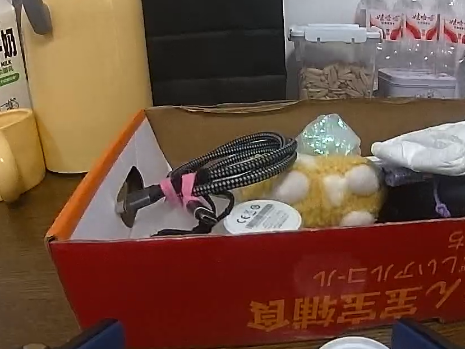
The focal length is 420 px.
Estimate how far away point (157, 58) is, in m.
0.51
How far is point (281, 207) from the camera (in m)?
0.23
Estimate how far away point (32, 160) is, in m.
0.40
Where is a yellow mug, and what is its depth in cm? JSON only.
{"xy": [1, 156], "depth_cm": 33.1}
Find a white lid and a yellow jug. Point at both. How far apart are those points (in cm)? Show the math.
White lid: at (254, 216), depth ≈ 22.0 cm
Yellow jug: at (82, 19), depth ≈ 35.3 cm
Gap across the image ≈ 25.9 cm
Depth gap = 35.3 - 22.0 = 13.3 cm
Distance = √(gap across the image² + depth gap²) = √(25.9² + 13.3²) = 29.1 cm
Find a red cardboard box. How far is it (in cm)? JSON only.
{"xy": [310, 283], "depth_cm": 18.5}
